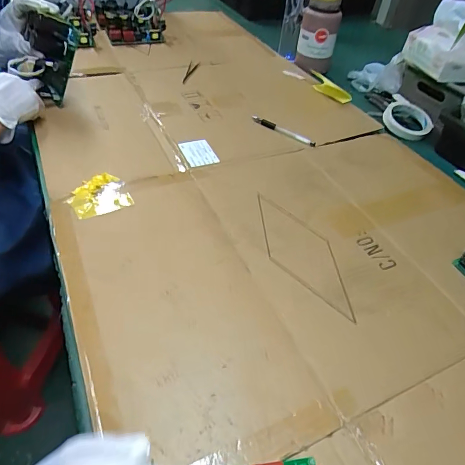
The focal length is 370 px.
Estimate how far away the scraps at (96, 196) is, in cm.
51.1
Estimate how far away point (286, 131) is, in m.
0.688
